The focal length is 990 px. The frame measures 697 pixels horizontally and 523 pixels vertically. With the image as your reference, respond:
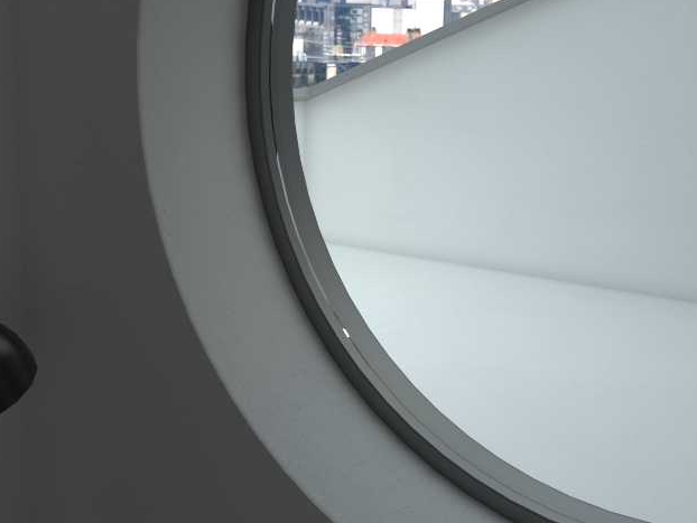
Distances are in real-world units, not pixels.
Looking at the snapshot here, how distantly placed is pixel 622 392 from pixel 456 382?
3.30 meters

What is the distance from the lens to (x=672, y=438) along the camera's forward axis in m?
18.9

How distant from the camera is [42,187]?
5.67 feet

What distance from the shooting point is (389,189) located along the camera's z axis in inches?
867

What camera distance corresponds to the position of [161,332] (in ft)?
5.34

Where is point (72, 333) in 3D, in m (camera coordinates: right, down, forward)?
(-0.48, 0.12, 1.75)

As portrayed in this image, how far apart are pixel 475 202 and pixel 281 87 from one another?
5.32 metres

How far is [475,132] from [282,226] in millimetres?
20241

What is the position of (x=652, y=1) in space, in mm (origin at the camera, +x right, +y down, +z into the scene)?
(6328, -5409, 20247)

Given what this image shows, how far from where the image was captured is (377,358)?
1901 centimetres

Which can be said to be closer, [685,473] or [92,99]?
[92,99]

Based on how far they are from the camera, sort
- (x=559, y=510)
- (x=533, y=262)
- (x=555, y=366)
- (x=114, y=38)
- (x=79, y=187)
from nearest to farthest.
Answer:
(x=114, y=38) < (x=79, y=187) < (x=559, y=510) < (x=555, y=366) < (x=533, y=262)

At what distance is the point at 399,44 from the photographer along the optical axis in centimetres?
3197

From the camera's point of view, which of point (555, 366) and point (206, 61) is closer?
point (206, 61)

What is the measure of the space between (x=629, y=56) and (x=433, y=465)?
2031cm

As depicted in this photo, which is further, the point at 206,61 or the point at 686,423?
the point at 686,423

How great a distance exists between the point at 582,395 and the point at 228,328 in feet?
61.9

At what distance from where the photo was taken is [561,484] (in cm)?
1887

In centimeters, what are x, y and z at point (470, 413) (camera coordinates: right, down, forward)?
(242, 303, 1975)

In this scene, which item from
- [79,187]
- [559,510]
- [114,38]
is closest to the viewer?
[114,38]

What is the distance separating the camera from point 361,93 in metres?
21.9

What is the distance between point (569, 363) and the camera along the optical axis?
2008 centimetres

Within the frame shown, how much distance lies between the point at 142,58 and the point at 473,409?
61.5ft
